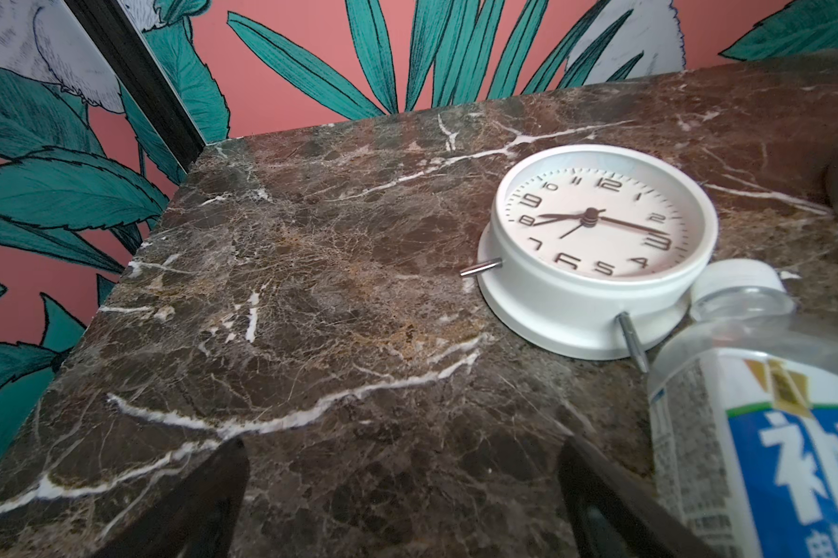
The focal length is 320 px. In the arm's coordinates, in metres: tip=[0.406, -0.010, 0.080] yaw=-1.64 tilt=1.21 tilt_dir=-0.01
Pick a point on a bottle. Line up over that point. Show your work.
Bottle: at (756, 379)
Spot straight below the gripper: (420, 497)
Error right in the image ≈ 0.113 m
Error up in the image ≈ 0.017 m
Image right, in the arm's axes = (cos(yaw), sin(yaw)) = (cos(-1.64), sin(-1.64)) = (-0.069, -0.998)
Image up, in the arm's axes = (-sin(yaw), cos(yaw)) = (0.998, -0.069)
Move = error right × image right + error up × image up = 0.113 × (-0.069, -0.998) + 0.017 × (0.998, -0.069) = (0.009, -0.114) m
Goal = tip + move = (0.406, -0.010) + (0.009, -0.114) = (0.415, -0.124) m
Length of the move = √(0.009² + (-0.114)²) = 0.114 m
Lined up before the move (within 0.02 m)? 0.114 ≥ 0.02, so no
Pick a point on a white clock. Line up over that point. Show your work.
White clock: at (596, 243)
Spot straight below the gripper: (420, 497)
Error right in the image ≈ 0.099 m
Error up in the image ≈ 0.092 m
Image right, in the arm's axes = (cos(yaw), sin(yaw)) = (cos(-1.64), sin(-1.64)) = (-0.069, -0.998)
Image up, in the arm's axes = (-sin(yaw), cos(yaw)) = (0.998, -0.069)
Move = error right × image right + error up × image up = 0.099 × (-0.069, -0.998) + 0.092 × (0.998, -0.069) = (0.085, -0.105) m
Goal = tip + move = (0.406, -0.010) + (0.085, -0.105) = (0.491, -0.115) m
Length of the move = √(0.085² + (-0.105)²) = 0.135 m
Lined up before the move (within 0.02 m)? 0.135 ≥ 0.02, so no
